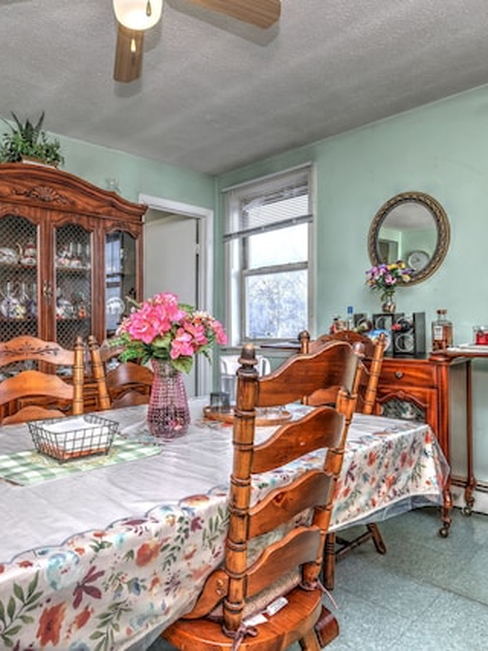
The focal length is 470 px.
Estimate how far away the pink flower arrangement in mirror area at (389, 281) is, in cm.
297.6
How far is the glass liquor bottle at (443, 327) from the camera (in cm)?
269.5
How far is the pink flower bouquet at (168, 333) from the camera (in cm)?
149.3
